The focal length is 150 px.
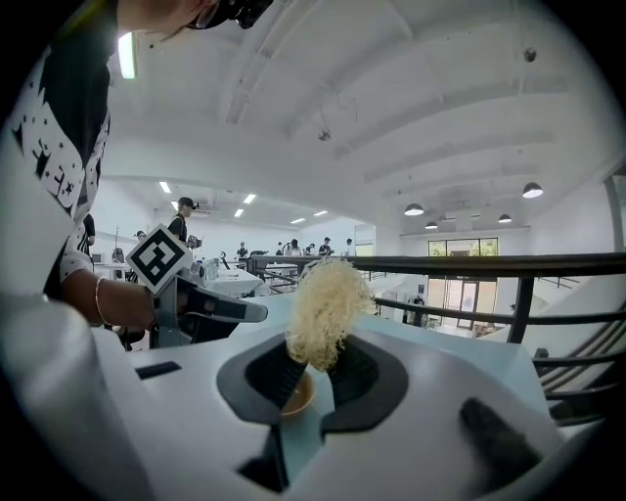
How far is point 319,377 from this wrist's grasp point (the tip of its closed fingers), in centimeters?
31.6

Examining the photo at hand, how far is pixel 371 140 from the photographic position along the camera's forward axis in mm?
2851

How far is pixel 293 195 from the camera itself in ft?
10.419

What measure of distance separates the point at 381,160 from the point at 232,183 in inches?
147.82

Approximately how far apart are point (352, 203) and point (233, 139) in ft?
11.360

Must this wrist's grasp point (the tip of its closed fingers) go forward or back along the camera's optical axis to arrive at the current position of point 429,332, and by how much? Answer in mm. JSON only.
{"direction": "forward", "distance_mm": 324}

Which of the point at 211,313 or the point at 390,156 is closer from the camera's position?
the point at 211,313

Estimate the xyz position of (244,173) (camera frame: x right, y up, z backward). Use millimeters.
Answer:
(-1380, 1446, -2462)

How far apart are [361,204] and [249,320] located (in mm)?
4874

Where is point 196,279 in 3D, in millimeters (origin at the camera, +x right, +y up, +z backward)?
(-170, -42, -172)

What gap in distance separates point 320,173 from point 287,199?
1.131 meters

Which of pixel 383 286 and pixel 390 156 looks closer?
pixel 390 156

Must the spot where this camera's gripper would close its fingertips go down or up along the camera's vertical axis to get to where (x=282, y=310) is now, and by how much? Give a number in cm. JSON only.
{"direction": "down", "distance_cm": 26.7}

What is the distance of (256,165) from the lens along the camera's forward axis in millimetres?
2564

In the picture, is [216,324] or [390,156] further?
[390,156]

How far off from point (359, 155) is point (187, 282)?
14.106 feet

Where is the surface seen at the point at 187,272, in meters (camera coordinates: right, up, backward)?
(-0.169, -0.030, -0.156)

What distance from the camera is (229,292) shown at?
4.852ft

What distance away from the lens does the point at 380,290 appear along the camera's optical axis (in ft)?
17.025

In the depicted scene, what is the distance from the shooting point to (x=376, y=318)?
61.1 cm

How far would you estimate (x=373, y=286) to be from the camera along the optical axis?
4.982m

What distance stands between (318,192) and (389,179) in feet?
8.125

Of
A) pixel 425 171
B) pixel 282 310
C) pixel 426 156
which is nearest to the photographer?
pixel 282 310

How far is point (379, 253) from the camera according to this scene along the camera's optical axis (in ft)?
18.606

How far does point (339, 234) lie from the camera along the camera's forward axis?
5843 millimetres

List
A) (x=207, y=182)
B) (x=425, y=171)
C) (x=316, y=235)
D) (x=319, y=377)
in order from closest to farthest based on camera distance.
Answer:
1. (x=319, y=377)
2. (x=207, y=182)
3. (x=425, y=171)
4. (x=316, y=235)

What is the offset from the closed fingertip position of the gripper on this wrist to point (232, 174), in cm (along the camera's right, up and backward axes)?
(-154.9, 143.9, -223.3)
